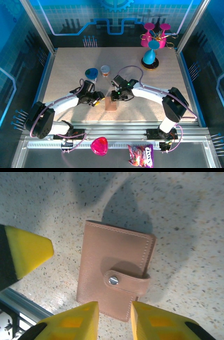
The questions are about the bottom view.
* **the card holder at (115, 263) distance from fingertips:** 55 mm
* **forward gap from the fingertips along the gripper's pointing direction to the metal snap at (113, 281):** 48 mm
